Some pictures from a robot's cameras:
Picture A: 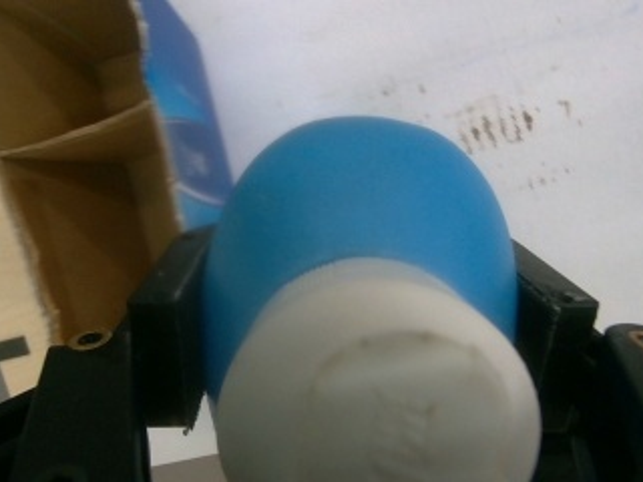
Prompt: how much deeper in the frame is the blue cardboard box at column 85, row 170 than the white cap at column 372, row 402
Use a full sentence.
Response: Depth-wise, the blue cardboard box at column 85, row 170 exceeds the white cap at column 372, row 402 by 10.5 inches.

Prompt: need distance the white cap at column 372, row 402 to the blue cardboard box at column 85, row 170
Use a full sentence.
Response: A string stretched from the white cap at column 372, row 402 to the blue cardboard box at column 85, row 170 would measure 13.1 inches.

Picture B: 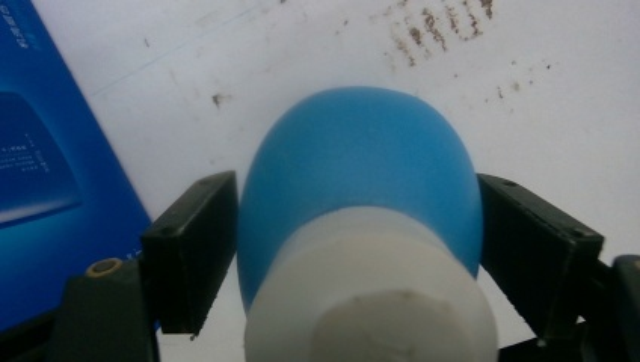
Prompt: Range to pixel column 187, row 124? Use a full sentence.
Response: The image puts pixel column 187, row 124 at a depth of 8.9 inches.

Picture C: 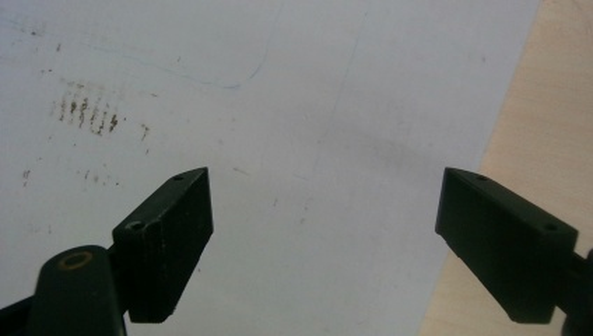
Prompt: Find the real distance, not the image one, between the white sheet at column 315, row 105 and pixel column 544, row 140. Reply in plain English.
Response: Straight-line distance, the white sheet at column 315, row 105 to pixel column 544, row 140: 7.3 inches.

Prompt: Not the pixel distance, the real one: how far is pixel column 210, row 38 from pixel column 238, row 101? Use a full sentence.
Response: Between pixel column 210, row 38 and pixel column 238, row 101, the distance is 2.5 inches.

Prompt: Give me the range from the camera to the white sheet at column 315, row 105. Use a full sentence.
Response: In this image, the depth of the white sheet at column 315, row 105 is roughly 10.1 inches.

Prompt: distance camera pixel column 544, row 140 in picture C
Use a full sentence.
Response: The distance between the lens and pixel column 544, row 140 in picture C is 9.5 inches.

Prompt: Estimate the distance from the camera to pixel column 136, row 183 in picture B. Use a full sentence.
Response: In camera coordinates, pixel column 136, row 183 in picture B has a depth of 9.3 inches.

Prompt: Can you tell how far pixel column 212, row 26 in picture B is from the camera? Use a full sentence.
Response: Pixel column 212, row 26 in picture B lies at roughly 8.3 inches from the camera.

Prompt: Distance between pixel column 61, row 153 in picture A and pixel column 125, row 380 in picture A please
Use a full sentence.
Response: The estimated distance from pixel column 125, row 380 in picture A to pixel column 61, row 153 in picture A is 10.1 inches.

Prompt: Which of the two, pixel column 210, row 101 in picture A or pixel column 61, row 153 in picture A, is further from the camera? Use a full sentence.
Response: Between pixel column 210, row 101 in picture A and pixel column 61, row 153 in picture A, the object deeper in the scene is pixel column 210, row 101 in picture A.

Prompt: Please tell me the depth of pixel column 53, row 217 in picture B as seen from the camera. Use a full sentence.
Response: Relative to the camera, pixel column 53, row 217 in picture B sits at a depth of 6.6 inches.

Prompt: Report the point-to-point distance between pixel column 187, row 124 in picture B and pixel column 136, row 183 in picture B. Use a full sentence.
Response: Measured point to point, pixel column 187, row 124 in picture B and pixel column 136, row 183 in picture B are 2.3 inches apart.

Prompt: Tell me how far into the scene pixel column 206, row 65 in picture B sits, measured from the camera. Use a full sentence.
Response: Pixel column 206, row 65 in picture B has a depth from the camera of 8.5 inches.

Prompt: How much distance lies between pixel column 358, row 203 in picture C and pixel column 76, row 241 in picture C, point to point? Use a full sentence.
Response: distance from pixel column 358, row 203 in picture C to pixel column 76, row 241 in picture C is roughly 10.3 inches

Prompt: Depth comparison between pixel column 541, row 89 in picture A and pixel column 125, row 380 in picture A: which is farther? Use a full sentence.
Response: Ranking pixel column 541, row 89 in picture A and pixel column 125, row 380 in picture A by depth, the farther comes out as pixel column 541, row 89 in picture A.

